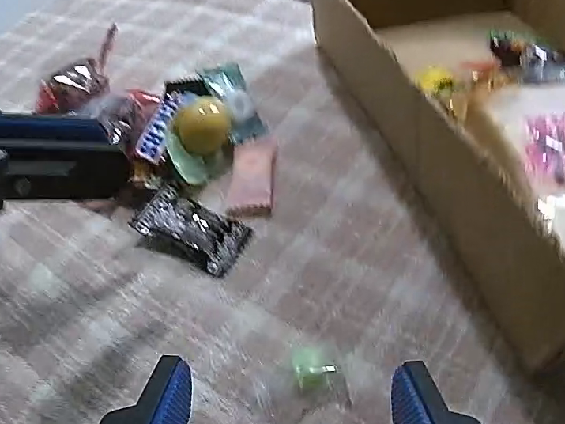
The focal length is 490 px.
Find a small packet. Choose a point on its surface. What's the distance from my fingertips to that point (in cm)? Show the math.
Where the fingertips would meet: at (290, 380), depth: about 12.9 cm
Small packet: at (211, 240), depth: about 21.3 cm
Ahead = object depth - fingertip depth = 21.3 - 12.9 = 8.4 cm
Right of the fingertips: about -3.4 cm
Down from the fingertips: about -3.9 cm
Distance = sqrt(ahead^2 + right^2 + down^2) = sqrt(8.4^2 + (-3.4)^2 + (-3.9)^2) = 9.9 cm
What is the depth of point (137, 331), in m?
0.193
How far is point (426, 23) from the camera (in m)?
0.308
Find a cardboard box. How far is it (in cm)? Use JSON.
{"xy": [395, 12], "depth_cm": 30.0}
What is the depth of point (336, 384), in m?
0.173
